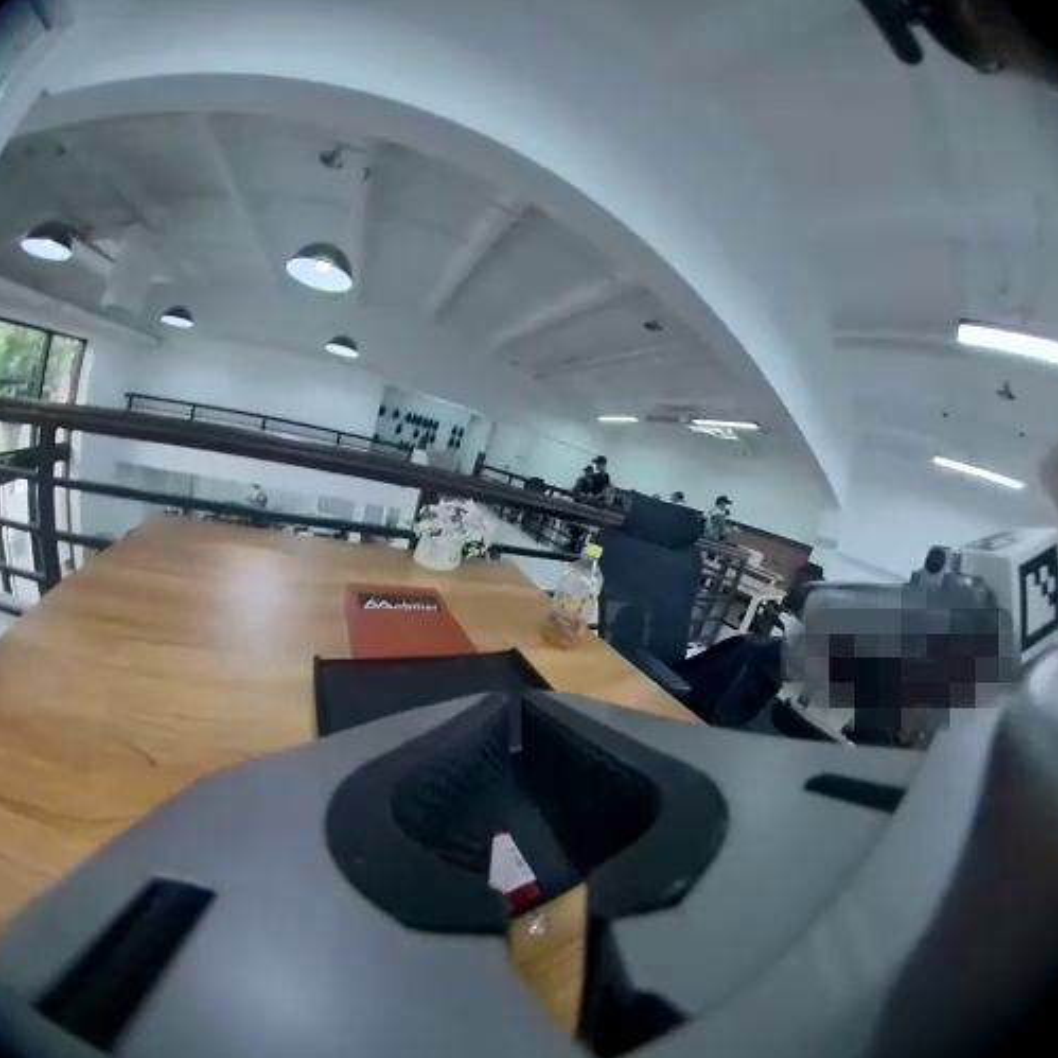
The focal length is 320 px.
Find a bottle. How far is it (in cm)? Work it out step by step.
Pixel: (579, 586)
Endpoints: (560, 645), (593, 546)
Size in pixels = √((593 - 560)² + (645 - 546)²) = 104 px
Actual size ≈ 20.2 cm
Distance from the camera = focal length · actual size / size in pixels = 320 · 20.2 / 104 = 62.2 cm
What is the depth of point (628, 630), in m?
1.058
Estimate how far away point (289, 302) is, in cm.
396.4
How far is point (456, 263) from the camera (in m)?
3.498
